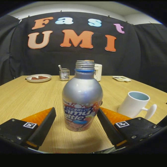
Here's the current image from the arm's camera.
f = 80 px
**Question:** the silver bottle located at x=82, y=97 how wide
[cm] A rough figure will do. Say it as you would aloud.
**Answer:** six centimetres

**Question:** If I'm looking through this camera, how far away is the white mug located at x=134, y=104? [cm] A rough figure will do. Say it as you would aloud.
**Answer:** fourteen centimetres

